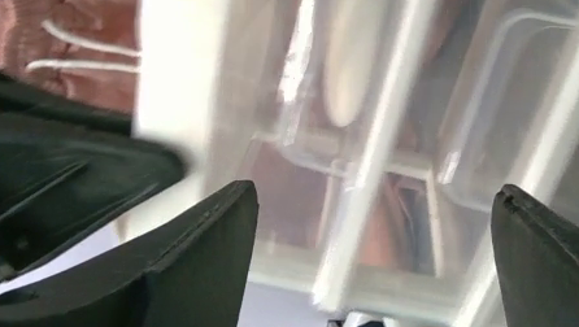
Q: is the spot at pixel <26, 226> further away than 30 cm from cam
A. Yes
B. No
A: B.
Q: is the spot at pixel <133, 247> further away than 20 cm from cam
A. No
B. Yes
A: A.
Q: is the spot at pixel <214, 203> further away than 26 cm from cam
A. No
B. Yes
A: A.
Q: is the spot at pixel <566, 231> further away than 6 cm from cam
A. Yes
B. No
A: A.
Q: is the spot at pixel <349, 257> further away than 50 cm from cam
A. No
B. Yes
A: A.
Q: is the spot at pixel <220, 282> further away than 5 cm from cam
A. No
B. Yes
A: B.
